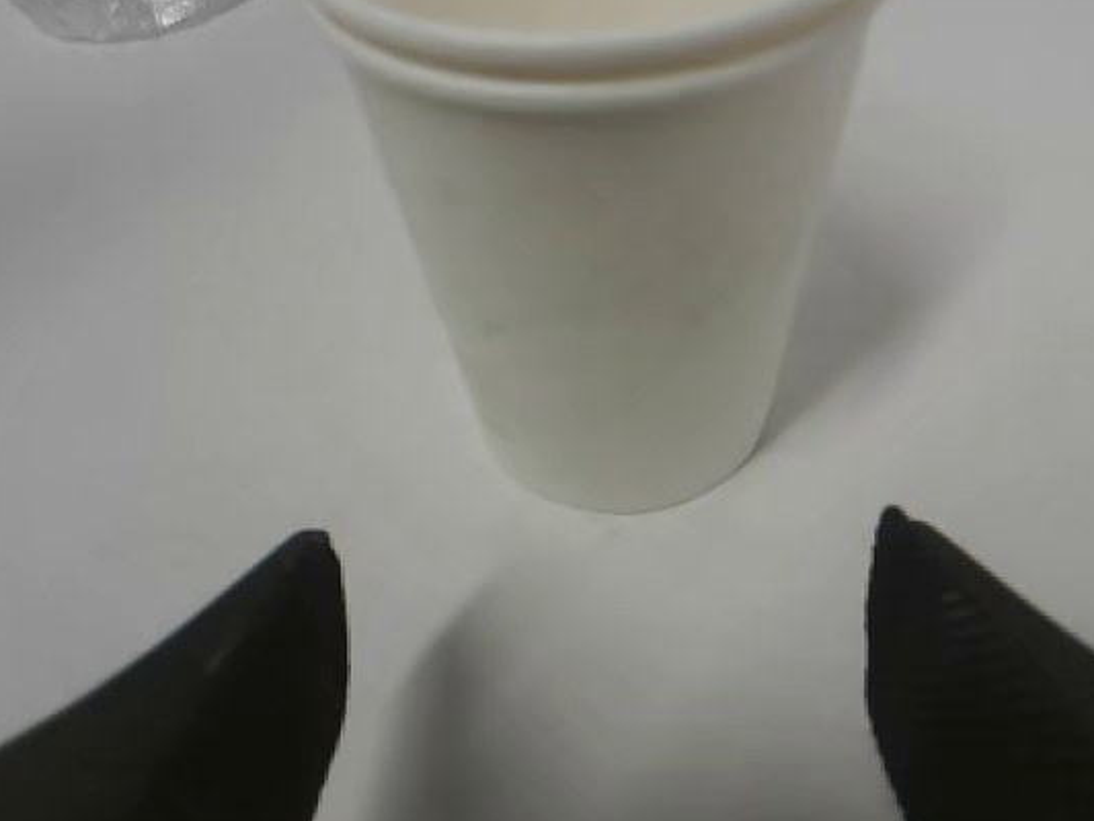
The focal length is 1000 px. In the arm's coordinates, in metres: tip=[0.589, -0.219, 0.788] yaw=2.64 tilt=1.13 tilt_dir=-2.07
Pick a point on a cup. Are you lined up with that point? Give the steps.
Cup: at (618, 317)
Spot straight below the gripper: (607, 689)
Error right in the image ≈ 0.002 m
Error up in the image ≈ 0.028 m
Image right, in the arm's axes = (cos(yaw), sin(yaw)) = (cos(2.64), sin(2.64)) = (-0.877, 0.481)
Image up, in the arm's axes = (-sin(yaw), cos(yaw)) = (-0.481, -0.877)
Move = error right · image right + error up · image up = 0.002 · (-0.877, 0.481) + 0.028 · (-0.481, -0.877) = (-0.015, -0.024) m
New position = tip + move = (0.589, -0.219) + (-0.015, -0.024) = (0.574, -0.243) m
Length of the move = √((-0.015)² + (-0.024)²) = 0.028 m
Lined up (within 0.02 m)? 0.028 ≥ 0.02, so no
